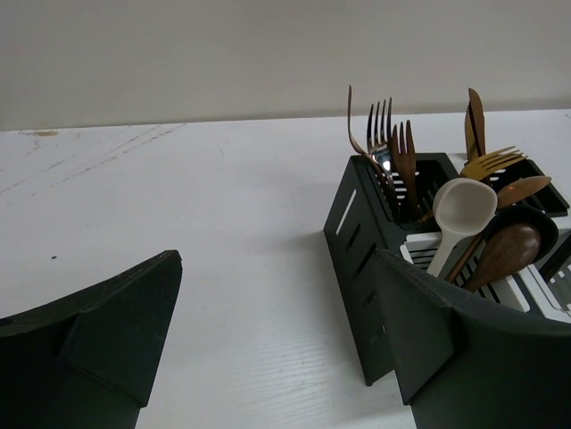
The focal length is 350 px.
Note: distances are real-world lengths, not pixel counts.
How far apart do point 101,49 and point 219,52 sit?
0.465ft

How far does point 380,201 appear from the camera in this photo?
310 millimetres

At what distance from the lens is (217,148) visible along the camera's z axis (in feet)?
1.652

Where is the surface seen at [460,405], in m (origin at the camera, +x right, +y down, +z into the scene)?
(0.037, 0.040, 0.075)

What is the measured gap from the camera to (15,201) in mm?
410

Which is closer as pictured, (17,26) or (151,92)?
(17,26)

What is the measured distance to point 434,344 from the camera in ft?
0.284

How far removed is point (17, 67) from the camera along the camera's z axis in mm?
412

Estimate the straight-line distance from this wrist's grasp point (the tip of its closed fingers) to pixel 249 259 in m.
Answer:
0.261

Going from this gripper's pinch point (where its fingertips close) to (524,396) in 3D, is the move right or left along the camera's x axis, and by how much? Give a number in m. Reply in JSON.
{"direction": "right", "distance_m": 0.045}

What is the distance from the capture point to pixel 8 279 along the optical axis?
0.355 meters

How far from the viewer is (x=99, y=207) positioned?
420 mm

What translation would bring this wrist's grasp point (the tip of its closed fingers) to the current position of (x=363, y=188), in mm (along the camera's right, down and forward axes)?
(75, -45, 172)

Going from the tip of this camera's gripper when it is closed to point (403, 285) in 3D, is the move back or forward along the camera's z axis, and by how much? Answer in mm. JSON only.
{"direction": "back", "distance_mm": 41}

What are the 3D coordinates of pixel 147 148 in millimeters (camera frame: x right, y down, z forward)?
(-197, -99, 487)

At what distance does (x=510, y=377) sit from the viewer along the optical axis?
0.058m

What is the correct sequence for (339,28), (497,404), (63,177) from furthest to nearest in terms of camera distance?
(339,28)
(63,177)
(497,404)

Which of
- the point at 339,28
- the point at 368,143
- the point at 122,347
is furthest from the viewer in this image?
the point at 339,28

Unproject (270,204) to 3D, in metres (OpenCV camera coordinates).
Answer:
(-0.023, -0.020, 0.458)

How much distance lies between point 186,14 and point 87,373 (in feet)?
1.432

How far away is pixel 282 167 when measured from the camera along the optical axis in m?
0.499

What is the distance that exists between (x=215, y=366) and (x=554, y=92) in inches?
31.42

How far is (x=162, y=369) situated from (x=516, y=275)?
0.321 m

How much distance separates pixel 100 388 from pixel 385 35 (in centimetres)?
54.2

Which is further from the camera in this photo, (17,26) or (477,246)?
(17,26)

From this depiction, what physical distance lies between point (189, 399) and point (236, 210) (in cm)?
22.0

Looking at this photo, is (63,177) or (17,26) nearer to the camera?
(17,26)
